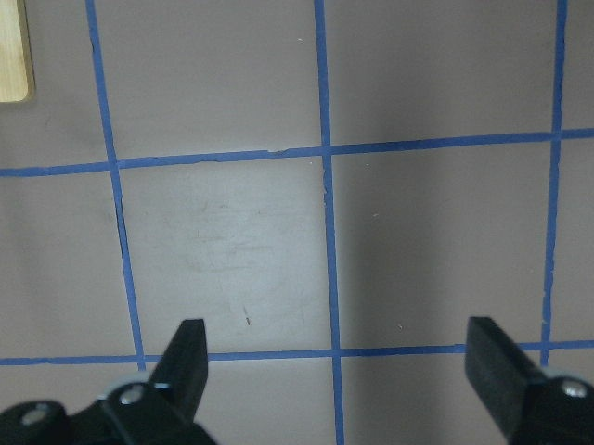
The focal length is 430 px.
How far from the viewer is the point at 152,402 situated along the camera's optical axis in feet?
0.317

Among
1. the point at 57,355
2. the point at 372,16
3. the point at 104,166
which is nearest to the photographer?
the point at 372,16

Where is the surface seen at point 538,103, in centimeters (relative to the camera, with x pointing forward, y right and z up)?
(45.1, 24.4, 12.3)

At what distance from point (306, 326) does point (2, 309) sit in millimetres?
375

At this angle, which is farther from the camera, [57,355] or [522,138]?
[57,355]

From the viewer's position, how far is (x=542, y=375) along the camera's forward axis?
0.109m

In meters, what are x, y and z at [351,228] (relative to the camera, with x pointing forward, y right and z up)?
(0.488, 0.052, -0.008)

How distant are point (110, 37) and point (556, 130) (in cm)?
48.2

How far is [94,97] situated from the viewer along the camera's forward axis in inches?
18.75

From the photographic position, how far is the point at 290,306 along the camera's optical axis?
51.0 cm

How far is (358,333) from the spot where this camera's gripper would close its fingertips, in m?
0.368

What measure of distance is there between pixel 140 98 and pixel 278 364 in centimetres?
34.5

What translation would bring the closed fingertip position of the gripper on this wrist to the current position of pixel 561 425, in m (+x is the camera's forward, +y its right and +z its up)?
(-0.075, 0.039, -0.001)

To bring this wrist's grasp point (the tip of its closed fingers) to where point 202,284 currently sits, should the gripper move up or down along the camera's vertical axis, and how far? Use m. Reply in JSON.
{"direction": "down", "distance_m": 0.036}

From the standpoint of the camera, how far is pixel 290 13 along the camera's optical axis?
0.448m

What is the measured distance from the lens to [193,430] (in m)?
0.080

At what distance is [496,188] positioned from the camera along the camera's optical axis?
0.471m

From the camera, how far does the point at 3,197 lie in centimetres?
50.4

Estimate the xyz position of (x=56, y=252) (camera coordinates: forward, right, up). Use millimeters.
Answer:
(514, -294, -37)

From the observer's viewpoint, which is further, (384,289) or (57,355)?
(57,355)

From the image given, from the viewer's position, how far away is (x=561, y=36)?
1.435ft

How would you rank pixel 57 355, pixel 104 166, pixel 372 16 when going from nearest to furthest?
pixel 372 16
pixel 104 166
pixel 57 355

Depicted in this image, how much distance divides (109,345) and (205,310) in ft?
0.435

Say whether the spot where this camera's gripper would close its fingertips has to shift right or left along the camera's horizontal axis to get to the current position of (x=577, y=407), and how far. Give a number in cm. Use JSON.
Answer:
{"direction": "right", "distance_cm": 4.7}

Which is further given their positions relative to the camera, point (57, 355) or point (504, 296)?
point (57, 355)

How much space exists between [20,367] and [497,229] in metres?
0.603

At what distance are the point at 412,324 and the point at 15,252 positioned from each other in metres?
0.478
